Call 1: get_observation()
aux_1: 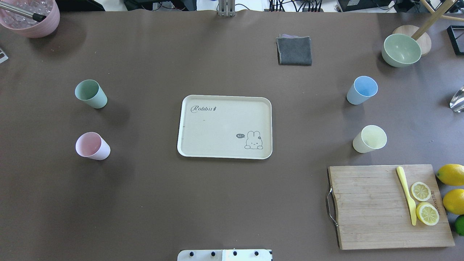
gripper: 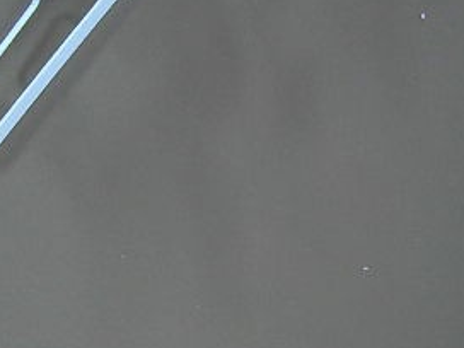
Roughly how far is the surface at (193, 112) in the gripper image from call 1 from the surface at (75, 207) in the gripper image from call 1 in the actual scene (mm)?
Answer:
79 mm
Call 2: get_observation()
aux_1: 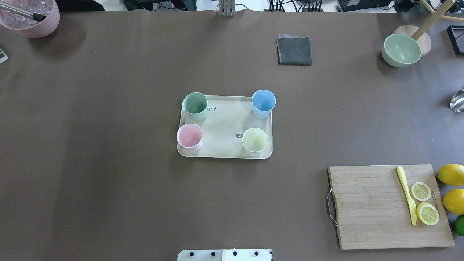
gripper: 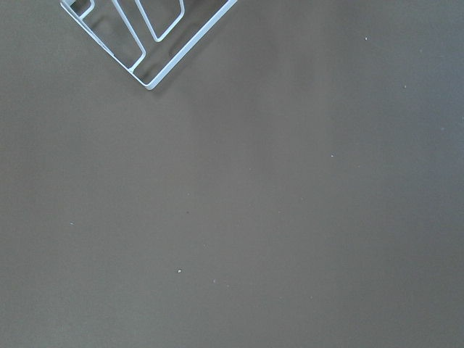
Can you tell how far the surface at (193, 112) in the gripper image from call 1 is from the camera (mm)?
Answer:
Roughly 418 mm.
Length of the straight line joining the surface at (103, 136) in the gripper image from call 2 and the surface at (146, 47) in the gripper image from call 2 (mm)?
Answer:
I get 107 mm.
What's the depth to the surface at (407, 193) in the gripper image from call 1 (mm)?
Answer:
402 mm.
